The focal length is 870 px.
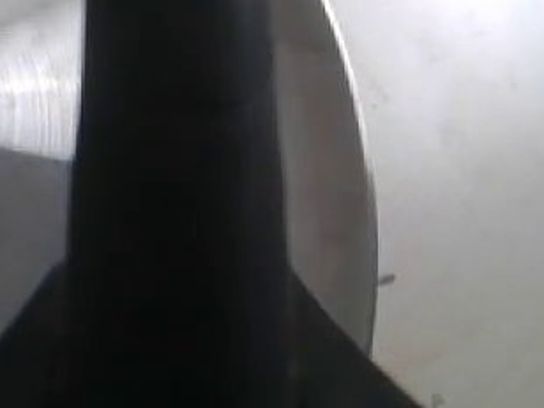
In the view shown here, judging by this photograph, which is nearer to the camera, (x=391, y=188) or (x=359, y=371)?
(x=359, y=371)

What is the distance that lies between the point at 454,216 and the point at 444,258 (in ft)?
0.050

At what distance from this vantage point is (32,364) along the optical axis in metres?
0.083

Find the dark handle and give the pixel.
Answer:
[168,145]

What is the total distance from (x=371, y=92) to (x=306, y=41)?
0.119ft

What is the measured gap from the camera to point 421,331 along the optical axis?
246mm

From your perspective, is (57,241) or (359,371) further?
(57,241)

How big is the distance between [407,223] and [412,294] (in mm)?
20

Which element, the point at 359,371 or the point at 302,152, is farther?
the point at 302,152

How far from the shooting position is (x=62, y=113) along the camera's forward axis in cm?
19.4

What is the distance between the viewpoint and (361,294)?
22.0cm

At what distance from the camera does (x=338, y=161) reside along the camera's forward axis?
0.228m

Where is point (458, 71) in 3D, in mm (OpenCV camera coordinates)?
(60, -43, 288)

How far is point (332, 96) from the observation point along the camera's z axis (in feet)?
0.758

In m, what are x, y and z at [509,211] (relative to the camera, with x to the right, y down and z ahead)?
(0.073, 0.001, 0.284)

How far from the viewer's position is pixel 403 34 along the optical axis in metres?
0.277

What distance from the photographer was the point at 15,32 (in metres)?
0.191

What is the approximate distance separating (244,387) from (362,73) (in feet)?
0.643
